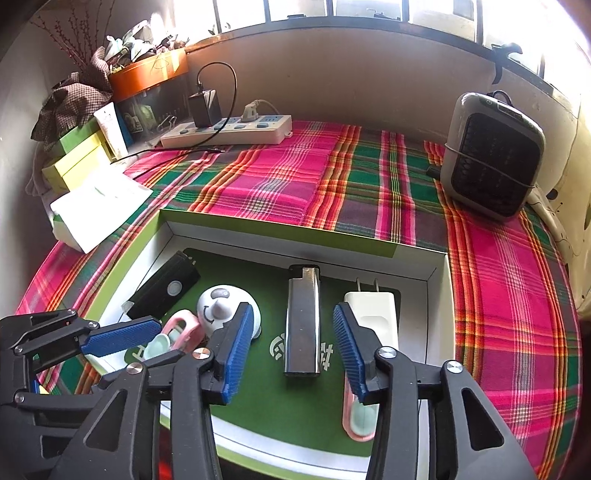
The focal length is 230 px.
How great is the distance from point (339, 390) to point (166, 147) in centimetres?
47.9

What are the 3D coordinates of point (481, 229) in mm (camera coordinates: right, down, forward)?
(206, -14, 196)

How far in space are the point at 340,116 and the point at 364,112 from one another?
52 mm

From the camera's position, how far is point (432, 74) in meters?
0.274

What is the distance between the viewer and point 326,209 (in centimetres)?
22.4

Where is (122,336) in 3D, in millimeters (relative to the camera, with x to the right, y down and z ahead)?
(-108, 59, 106)

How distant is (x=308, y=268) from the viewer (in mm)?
163

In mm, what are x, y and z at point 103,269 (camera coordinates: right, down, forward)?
(-215, 30, 193)

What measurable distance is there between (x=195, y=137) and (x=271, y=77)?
21.9cm

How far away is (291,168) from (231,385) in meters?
0.253

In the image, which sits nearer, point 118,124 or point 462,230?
point 462,230

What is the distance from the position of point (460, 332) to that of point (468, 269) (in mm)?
65

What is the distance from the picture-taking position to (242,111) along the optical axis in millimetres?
491

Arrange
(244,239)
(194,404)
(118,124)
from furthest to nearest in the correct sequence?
(118,124) > (244,239) > (194,404)

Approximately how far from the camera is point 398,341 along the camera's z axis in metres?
0.132

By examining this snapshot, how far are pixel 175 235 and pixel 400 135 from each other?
1.239 ft

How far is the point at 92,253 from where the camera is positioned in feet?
0.695

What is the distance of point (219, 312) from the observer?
130mm

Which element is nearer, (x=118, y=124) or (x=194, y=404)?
(x=194, y=404)

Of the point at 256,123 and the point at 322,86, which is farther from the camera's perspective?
the point at 322,86

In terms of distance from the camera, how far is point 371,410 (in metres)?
0.089

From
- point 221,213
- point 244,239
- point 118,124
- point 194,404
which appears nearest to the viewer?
point 194,404

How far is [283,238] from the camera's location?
16.9 centimetres
